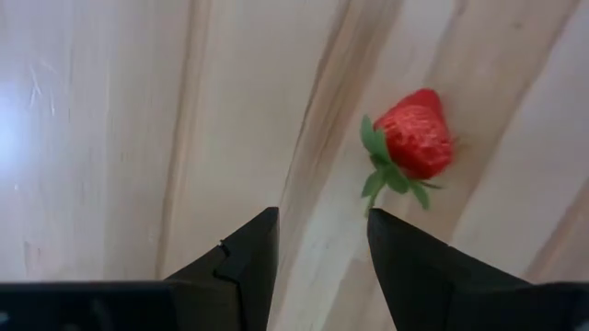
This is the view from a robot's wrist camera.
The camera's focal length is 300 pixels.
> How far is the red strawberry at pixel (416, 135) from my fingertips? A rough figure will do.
4 cm
